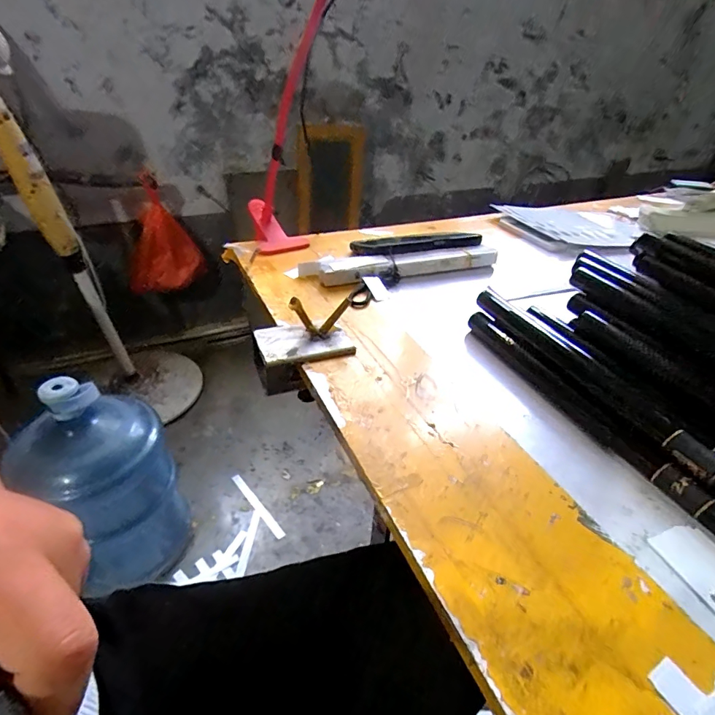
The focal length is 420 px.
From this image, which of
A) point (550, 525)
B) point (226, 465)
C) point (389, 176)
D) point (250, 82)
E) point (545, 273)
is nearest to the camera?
point (550, 525)

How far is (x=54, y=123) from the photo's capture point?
1.126m

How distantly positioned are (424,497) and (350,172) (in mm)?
1357

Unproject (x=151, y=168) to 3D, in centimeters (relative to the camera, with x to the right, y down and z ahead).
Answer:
(-59.6, -54.7, 122.0)

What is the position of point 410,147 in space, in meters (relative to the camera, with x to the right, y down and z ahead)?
(0.199, -0.789, 1.589)

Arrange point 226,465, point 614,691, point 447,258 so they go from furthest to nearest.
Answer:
point 226,465
point 447,258
point 614,691

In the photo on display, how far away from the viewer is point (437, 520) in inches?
9.71

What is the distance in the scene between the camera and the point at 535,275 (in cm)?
61.2

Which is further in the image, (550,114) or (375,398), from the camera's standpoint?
(550,114)

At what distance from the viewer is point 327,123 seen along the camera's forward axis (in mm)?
1438

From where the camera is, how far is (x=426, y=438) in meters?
0.300

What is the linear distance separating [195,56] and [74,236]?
0.600m

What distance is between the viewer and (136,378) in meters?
1.308

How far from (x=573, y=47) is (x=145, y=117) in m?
1.534

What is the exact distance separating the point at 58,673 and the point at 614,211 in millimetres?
880

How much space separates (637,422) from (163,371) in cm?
132.1

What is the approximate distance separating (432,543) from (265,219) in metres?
0.488

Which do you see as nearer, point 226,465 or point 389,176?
point 226,465

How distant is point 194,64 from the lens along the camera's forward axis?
3.955ft

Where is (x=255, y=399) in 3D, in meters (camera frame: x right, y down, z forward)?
(-0.320, 0.132, 1.328)

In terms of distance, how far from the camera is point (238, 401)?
131.3cm

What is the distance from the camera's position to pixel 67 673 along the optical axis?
4.56 inches

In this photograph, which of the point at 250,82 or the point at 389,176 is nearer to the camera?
the point at 250,82
